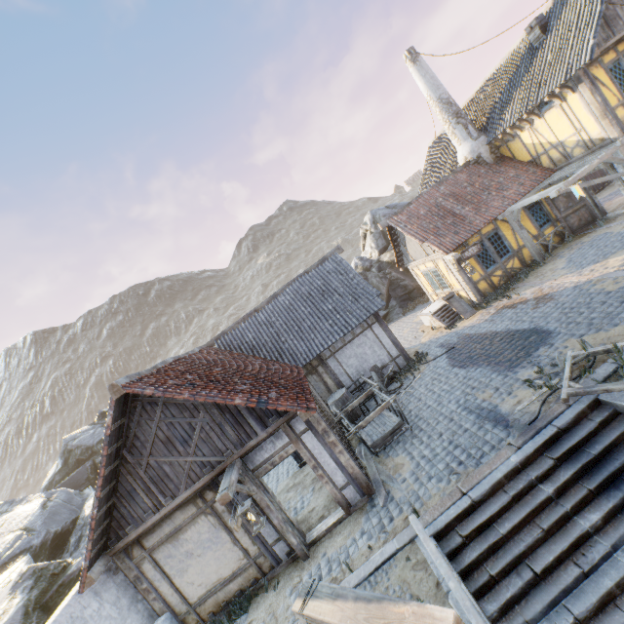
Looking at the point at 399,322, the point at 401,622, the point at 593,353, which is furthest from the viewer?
the point at 399,322

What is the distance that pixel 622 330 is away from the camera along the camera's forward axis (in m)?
7.47

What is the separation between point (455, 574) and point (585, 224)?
625 inches

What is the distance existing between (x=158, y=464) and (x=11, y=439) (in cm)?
10421

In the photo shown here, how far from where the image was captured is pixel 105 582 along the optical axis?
7.21 metres

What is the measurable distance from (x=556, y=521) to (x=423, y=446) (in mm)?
3234

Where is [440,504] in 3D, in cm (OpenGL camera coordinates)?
(263, -396, -641)

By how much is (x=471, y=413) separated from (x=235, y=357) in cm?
834

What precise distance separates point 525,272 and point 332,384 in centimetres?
986

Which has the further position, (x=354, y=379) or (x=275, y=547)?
(x=354, y=379)

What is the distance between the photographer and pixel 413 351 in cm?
1472

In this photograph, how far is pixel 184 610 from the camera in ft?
24.8

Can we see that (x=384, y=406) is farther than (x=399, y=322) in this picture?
No

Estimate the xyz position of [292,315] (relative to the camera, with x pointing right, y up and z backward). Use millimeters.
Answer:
(-835, -150, -13695)

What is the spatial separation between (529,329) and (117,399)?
1174 centimetres

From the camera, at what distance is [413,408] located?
10.4 metres

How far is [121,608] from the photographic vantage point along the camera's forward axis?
23.5ft

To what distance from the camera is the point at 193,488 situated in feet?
23.9

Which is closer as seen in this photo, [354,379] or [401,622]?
[401,622]

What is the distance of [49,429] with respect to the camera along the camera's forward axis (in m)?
76.5

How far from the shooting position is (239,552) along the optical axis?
25.2ft

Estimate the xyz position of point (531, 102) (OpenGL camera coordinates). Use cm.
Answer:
(905, 861, -1284)

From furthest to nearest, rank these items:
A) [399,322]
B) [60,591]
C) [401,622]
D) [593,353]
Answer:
[399,322] → [60,591] → [593,353] → [401,622]
